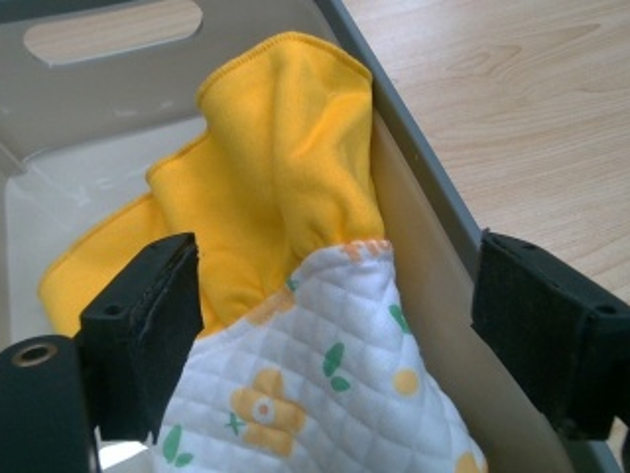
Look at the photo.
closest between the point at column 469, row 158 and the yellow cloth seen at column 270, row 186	The yellow cloth seen at column 270, row 186
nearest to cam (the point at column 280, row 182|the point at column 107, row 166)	The point at column 280, row 182
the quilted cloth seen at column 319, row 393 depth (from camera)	13.5 cm
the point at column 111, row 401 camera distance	6.8 cm
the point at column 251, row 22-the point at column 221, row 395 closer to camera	The point at column 221, row 395
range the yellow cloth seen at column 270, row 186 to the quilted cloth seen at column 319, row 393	6.9 cm
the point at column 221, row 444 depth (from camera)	15.4 cm
